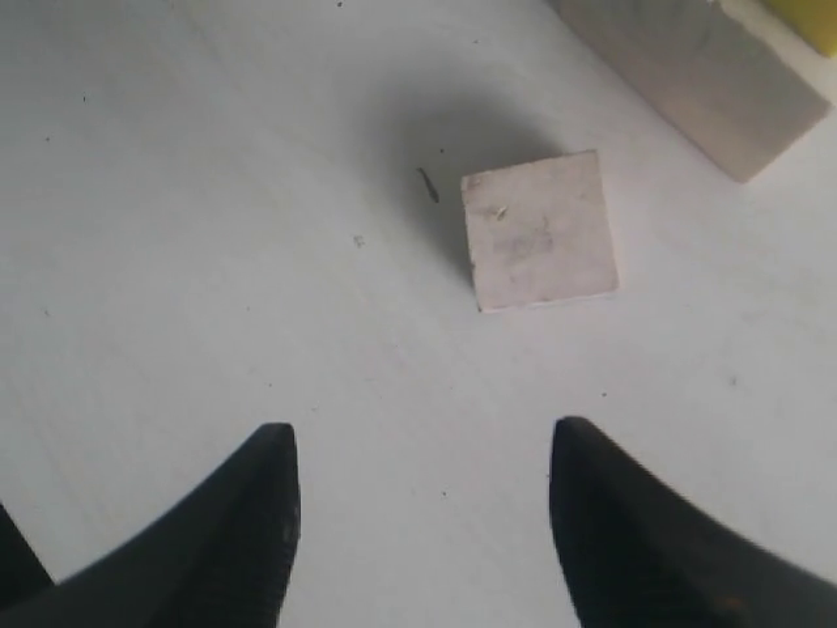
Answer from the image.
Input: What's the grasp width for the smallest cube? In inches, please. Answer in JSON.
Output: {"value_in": 1.5}
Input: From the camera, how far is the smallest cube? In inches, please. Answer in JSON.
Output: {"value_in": 7.0}
